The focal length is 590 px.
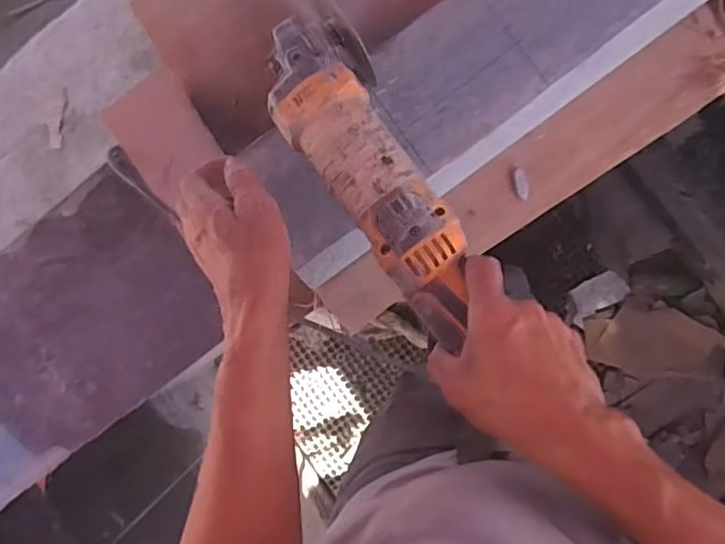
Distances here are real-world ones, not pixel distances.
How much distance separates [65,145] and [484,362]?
979mm

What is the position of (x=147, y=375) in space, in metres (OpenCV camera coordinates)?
(-0.220, 0.105, 0.616)

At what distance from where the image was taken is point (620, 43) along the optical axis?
51.5 cm

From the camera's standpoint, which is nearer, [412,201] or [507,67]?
[412,201]

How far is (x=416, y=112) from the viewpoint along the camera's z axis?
20.89 inches

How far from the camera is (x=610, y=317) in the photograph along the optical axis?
66.97 inches

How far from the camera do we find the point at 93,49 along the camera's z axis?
1077mm

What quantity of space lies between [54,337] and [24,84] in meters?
0.67

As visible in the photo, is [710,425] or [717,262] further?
[710,425]

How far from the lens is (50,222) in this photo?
63.3 centimetres

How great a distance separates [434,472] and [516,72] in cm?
34.6

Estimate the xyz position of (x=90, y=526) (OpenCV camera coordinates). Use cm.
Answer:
(-42.5, 39.8, 94.7)

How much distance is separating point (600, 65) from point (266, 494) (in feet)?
1.45

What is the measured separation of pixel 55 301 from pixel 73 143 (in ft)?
1.87

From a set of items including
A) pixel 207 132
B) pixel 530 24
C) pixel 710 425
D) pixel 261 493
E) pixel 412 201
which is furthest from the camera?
pixel 710 425

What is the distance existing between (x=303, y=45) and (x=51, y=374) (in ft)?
1.46

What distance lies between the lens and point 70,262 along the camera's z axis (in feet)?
2.07

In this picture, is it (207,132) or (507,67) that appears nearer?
(507,67)

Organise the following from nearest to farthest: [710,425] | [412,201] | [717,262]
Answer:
[412,201]
[717,262]
[710,425]

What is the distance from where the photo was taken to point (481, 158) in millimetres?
538

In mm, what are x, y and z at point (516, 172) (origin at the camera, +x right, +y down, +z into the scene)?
(142, -92, 543)

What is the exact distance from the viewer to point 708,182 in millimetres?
1225

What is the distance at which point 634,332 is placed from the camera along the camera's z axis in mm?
1698
